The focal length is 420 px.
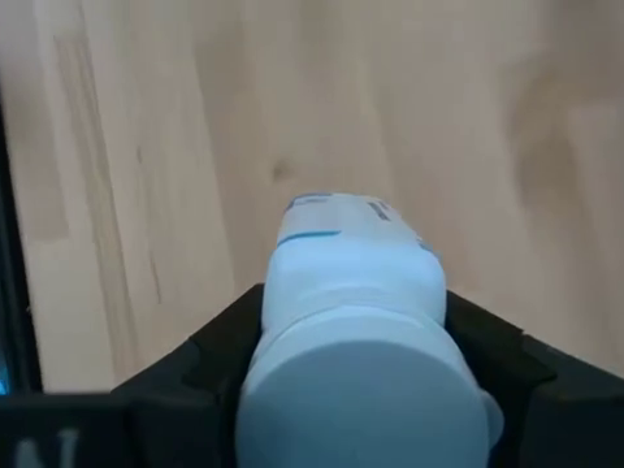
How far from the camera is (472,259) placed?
0.336m

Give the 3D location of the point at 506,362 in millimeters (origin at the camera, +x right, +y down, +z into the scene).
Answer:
(30, 20, 67)

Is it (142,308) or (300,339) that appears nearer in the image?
(300,339)

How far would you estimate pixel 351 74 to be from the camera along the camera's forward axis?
1.146 ft

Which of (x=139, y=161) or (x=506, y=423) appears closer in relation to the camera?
(x=506, y=423)

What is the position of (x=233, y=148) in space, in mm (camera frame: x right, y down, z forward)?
(-66, -71, 354)

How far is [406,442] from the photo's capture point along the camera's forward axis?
6.2cm

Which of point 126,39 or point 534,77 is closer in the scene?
point 534,77

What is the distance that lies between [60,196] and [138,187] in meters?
0.073

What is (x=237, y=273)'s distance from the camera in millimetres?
349

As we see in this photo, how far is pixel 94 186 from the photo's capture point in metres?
0.362

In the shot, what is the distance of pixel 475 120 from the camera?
1.117 feet

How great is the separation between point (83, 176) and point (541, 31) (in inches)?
15.68

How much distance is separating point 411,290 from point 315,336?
2.6 cm

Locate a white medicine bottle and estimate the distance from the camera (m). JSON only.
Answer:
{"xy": [356, 339], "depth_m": 0.060}

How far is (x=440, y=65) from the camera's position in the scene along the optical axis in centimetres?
34.4

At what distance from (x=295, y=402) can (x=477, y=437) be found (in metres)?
0.028

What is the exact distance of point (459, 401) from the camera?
0.203 ft
